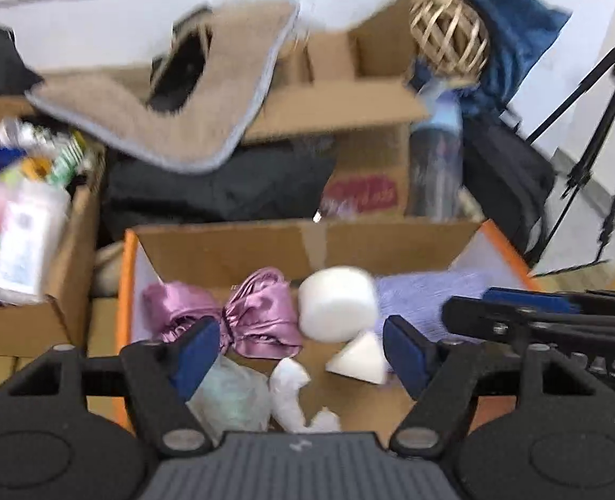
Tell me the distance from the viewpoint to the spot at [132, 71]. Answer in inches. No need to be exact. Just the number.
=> 24
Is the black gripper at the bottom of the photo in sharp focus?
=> No, it's blurry.
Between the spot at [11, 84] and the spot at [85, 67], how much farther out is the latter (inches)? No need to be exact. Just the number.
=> 8
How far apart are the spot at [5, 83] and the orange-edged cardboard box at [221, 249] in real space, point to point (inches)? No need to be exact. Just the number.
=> 18
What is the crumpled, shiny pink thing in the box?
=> It looks like a bunched-up piece of pink fabric.
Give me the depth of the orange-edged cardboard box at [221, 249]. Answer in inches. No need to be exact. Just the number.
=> 12
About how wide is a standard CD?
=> A standard CD is about 12 centimetres across.
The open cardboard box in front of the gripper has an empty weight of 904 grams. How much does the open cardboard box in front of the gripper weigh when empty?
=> It weighs 904 grams when empty.
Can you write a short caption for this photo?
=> A black gripper reaches over an open cardboard box holding a jumble of soft and white items.
